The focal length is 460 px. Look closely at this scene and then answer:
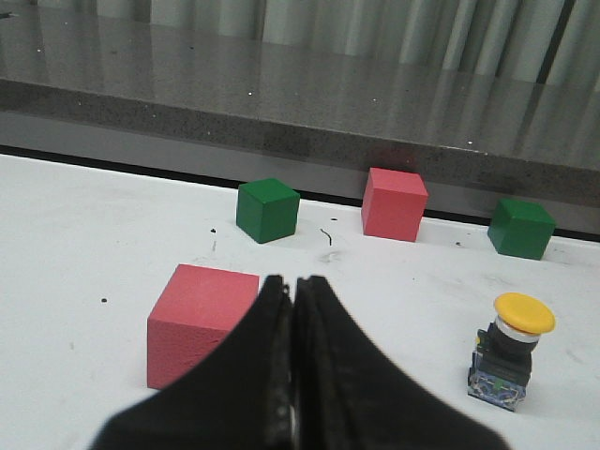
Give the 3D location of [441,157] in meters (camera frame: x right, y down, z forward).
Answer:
(0.168, -0.055, 0.551)

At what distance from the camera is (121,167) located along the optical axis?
1.950 ft

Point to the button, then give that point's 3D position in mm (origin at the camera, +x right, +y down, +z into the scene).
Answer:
(510, 352), at (140, 99, 310)

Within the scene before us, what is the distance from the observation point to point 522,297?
0.318 meters

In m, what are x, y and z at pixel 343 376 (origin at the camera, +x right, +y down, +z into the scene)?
(0.007, 0.026, 0.071)

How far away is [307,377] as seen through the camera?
9.2 centimetres

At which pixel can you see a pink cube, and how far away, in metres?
(200, 322), 0.274 metres

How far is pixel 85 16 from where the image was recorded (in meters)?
1.069

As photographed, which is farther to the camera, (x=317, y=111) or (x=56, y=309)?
(x=317, y=111)

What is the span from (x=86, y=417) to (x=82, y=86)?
419mm

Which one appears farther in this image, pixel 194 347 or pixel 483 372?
pixel 483 372

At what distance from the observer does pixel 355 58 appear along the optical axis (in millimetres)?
1086

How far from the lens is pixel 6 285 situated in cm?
37.1

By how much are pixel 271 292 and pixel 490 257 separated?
1.534 ft

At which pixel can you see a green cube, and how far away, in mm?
(267, 210), 462 mm

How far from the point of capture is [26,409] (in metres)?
0.276

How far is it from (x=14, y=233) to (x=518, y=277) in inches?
19.85

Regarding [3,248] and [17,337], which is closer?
[17,337]

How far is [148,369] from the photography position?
0.292m

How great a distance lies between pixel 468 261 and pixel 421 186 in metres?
0.096
